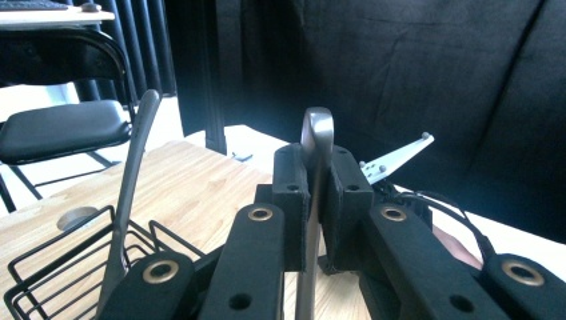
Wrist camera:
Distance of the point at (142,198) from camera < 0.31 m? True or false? False.
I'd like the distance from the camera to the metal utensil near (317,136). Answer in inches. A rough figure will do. 3
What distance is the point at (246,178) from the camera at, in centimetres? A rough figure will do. 50
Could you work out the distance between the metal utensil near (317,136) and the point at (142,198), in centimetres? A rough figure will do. 42
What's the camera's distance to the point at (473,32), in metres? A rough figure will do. 0.88
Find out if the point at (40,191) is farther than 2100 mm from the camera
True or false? False.
